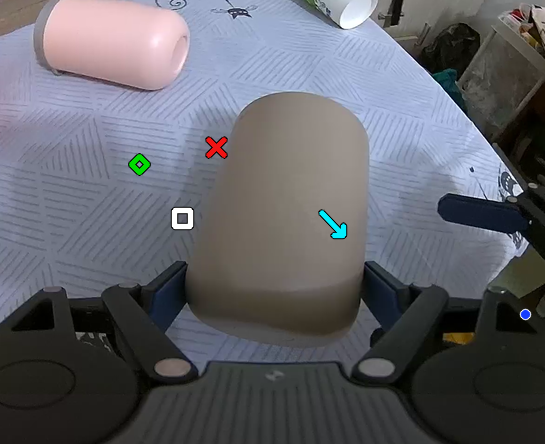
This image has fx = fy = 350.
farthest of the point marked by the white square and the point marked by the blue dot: the point marked by the white square
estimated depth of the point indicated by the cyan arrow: 4.9 inches
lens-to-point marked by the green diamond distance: 8.2 inches
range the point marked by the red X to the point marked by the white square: 2.2 inches
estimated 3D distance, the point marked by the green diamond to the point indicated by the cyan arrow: 5.7 inches
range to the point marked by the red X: 8.8 inches
